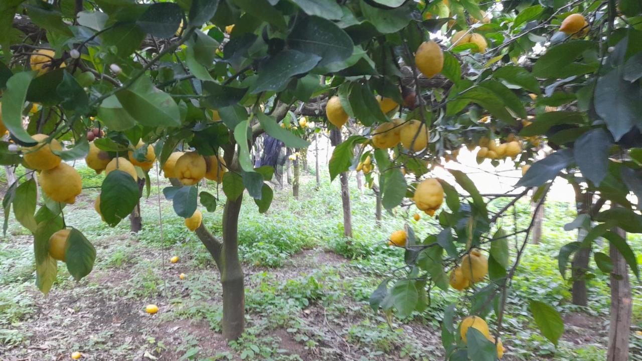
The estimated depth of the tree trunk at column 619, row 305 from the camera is 2471 millimeters.
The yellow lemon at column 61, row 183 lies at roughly 793 millimeters from the camera.
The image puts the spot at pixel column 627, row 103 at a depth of 724 millimeters.
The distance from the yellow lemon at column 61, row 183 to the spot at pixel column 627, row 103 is 1002 millimeters.
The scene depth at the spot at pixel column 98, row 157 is 906 millimeters.
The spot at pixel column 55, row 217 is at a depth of 948 millimeters.
